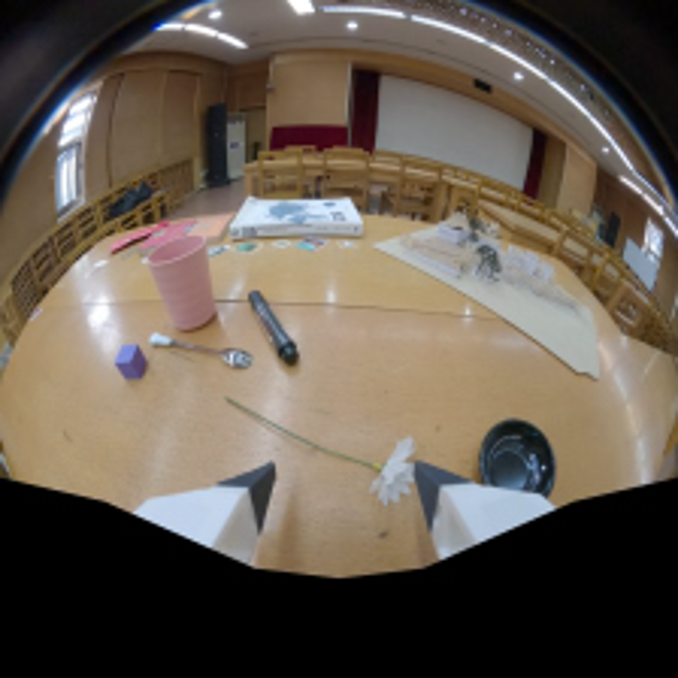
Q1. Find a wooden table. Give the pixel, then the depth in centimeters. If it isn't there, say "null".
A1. (455, 355), 30 centimeters

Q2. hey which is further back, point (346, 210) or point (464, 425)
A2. Point (346, 210).

